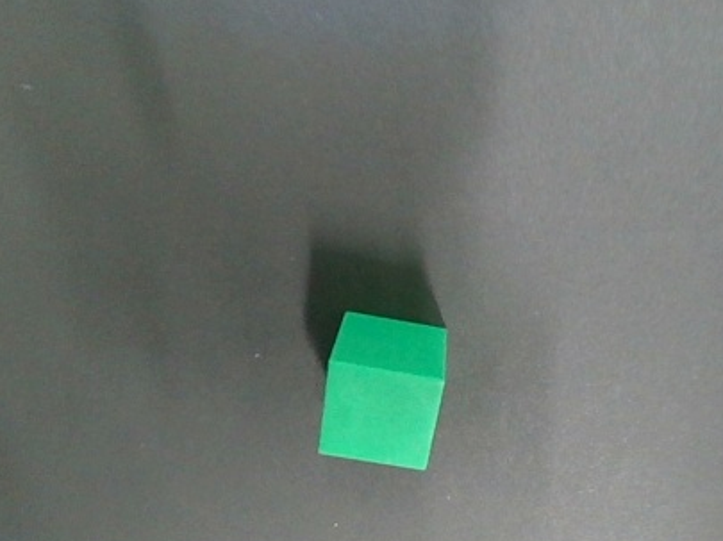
Would a ruler show the green cube as wider than 0.6 in?
[A] Yes [B] No
Answer: A
The green cube is how far from the camera?
[A] 72.7 in [B] 8.2 in [C] 16.9 in [D] 35.1 in
Answer: B
